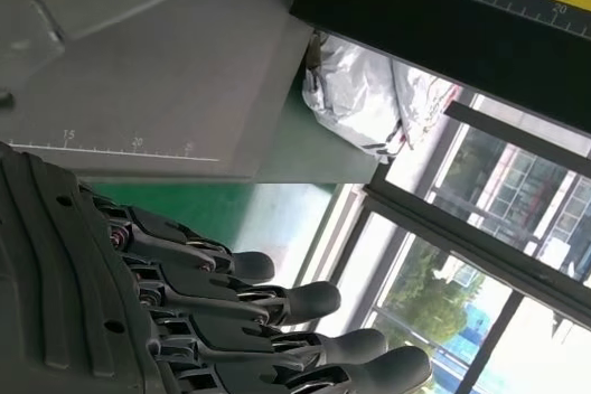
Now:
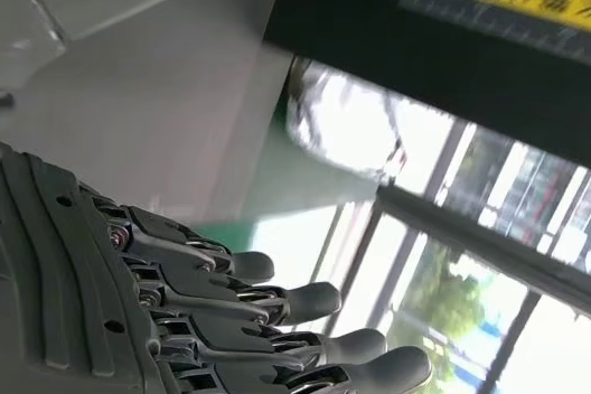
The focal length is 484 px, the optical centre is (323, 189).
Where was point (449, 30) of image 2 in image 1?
[457, 6]
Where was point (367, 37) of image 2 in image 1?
[385, 10]
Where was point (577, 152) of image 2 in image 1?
[562, 112]
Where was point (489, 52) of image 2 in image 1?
[491, 25]
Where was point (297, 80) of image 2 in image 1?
[316, 50]
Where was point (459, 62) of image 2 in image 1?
[465, 33]
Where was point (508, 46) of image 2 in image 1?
[508, 20]
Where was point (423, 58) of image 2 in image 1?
[434, 30]
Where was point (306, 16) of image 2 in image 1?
out of view
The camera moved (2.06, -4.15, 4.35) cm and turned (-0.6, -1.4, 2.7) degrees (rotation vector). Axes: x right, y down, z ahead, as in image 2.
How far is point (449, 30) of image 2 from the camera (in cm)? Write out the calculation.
In image 1: (457, 6)
Lens distortion: small
With the camera's turn undone = (457, 6) rotated by (0.6, 1.4, -2.7) degrees = (461, -8)
Shift in y = -8 - 30 = -38 px
Pixels from centre = -8 - 189 = -197 px
Depth = (focal length × move down - pixels from centre × move ahead) / shift = (484 × (-4.15) - (-197) × 4.35) / (-38) = (-2008.6 - (-856.95)) / (-38) = -1151.65 / (-38) = 30.3 cm
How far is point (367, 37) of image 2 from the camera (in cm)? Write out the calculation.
In image 1: (385, 10)
Lens distortion: small
With the camera's turn undone = (385, 10) rotated by (0.6, 1.4, -2.7) degrees = (389, 1)
Shift in y = 1 - 37 = -36 px
Pixels from centre = 1 - 189 = -188 px
Depth = (focal length × move down - pixels from centre × move ahead) / shift = (484 × (-4.15) - (-188) × 4.35) / (-36) = (-2008.6 - (-817.8)) / (-36) = -1190.8 / (-36) = 33.1 cm
